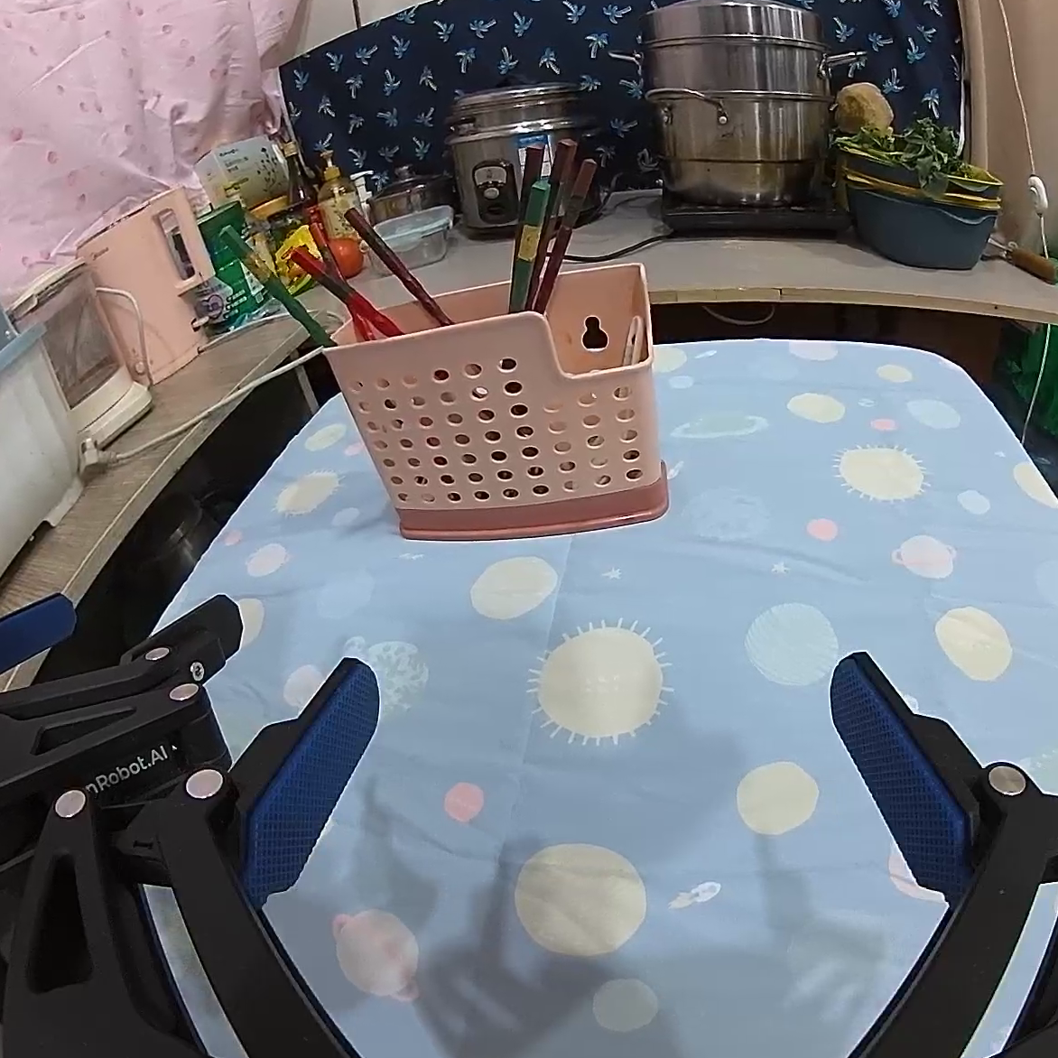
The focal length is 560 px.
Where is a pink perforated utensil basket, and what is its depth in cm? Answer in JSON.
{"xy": [498, 425], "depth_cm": 30.5}
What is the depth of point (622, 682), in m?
0.27
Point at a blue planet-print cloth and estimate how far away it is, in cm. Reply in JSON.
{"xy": [603, 844], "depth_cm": 20.5}
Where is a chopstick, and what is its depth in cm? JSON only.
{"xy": [543, 299], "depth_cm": 28.5}
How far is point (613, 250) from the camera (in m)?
0.71
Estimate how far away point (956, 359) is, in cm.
67.8
